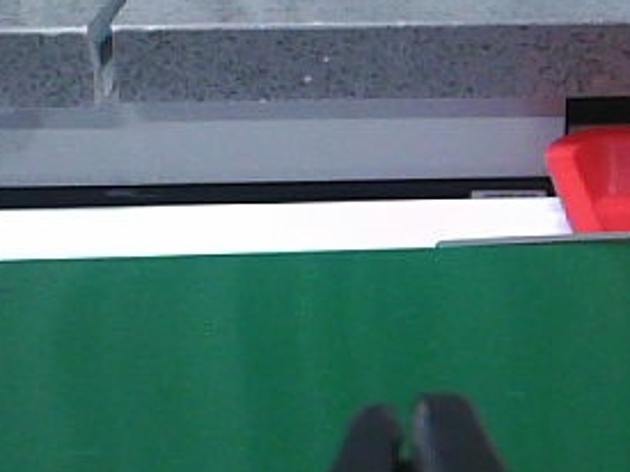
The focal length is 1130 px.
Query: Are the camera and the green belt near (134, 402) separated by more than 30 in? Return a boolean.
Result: false
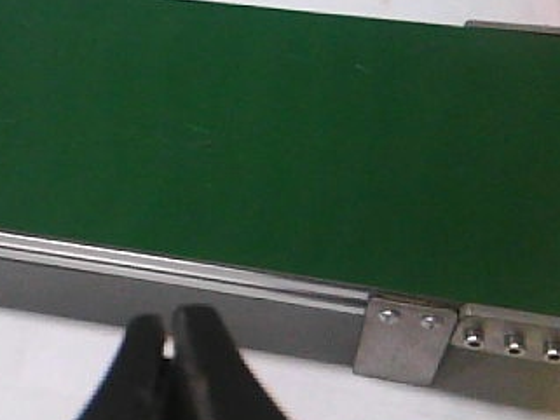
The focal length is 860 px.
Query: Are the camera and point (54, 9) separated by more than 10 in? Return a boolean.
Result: true
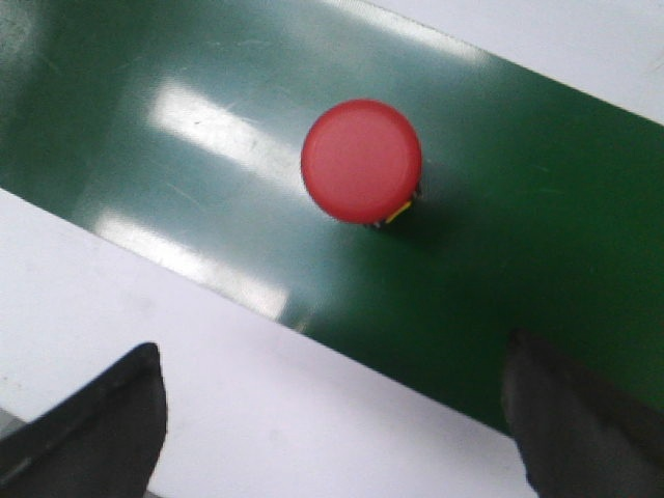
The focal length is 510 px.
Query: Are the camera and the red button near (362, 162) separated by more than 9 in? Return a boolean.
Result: false
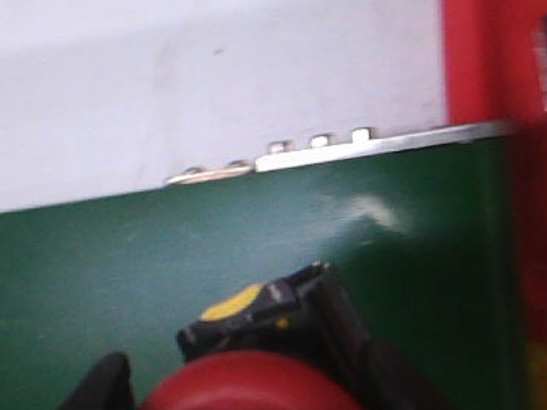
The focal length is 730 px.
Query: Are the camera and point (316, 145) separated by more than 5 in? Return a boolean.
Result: true
